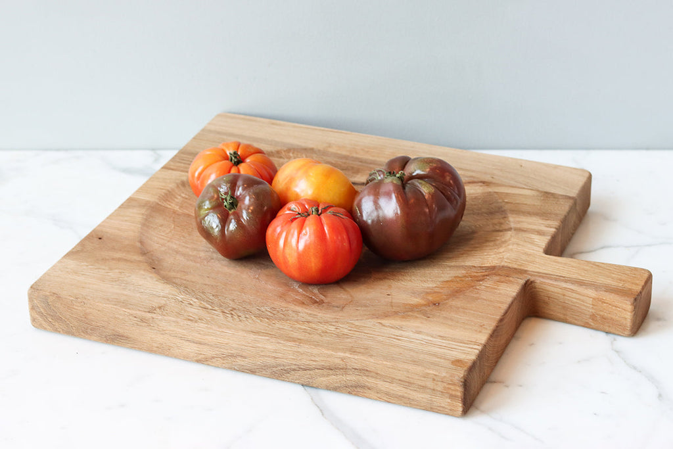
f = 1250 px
The dark purple heirloom tomato seen at (409, 207) has a width of 8.5 cm.
The red ribbed tomato seen at (313, 242) has a width of 7.1 cm.
A ruler laid along the yellow-orange tomato seen at (313, 183) would read about 6.5 cm.
The overall length of the wooden cutting board works out to 45.9 cm.
The maximum extent of the orange tomato seen at (229, 164) is roughly 6.9 cm.
